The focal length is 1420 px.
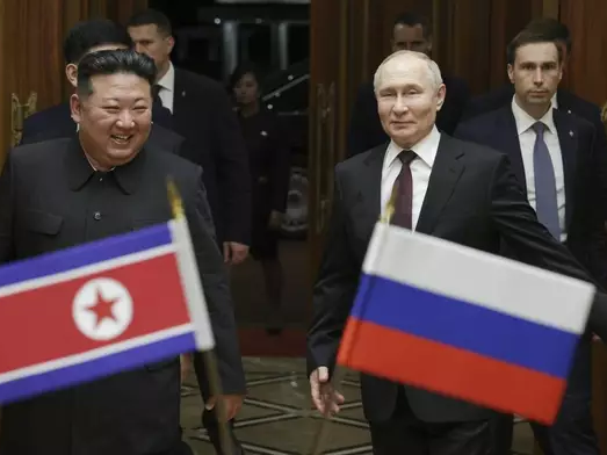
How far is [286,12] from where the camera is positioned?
14.2 metres

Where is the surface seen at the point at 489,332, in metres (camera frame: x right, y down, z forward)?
(0.37, 0.21, 2.86)

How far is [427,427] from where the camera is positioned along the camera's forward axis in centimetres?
357

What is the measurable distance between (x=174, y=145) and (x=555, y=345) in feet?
5.44

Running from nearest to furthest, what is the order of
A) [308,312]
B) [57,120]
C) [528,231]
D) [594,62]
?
[528,231], [57,120], [594,62], [308,312]

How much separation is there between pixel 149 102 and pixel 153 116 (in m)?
1.52

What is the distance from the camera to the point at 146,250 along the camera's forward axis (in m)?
2.81

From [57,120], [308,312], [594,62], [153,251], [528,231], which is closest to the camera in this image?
[153,251]

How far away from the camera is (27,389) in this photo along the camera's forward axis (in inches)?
111

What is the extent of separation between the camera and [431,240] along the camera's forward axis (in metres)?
2.83

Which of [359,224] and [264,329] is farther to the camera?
[264,329]

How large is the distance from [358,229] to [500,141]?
4.24 feet

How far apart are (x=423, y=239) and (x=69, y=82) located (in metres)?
2.83

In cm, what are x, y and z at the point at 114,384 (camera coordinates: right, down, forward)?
(-41, 34, 309)

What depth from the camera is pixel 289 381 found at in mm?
7172

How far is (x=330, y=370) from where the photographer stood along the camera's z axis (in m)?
3.57

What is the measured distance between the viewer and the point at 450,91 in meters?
5.67

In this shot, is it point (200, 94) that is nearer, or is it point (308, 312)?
point (200, 94)

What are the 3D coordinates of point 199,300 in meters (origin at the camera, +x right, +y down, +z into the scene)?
(-0.20, 0.14, 2.79)

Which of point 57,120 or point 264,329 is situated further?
point 264,329

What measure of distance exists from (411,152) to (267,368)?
4.08 meters

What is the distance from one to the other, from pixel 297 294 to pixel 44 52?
5.06 m

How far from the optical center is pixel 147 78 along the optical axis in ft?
10.5
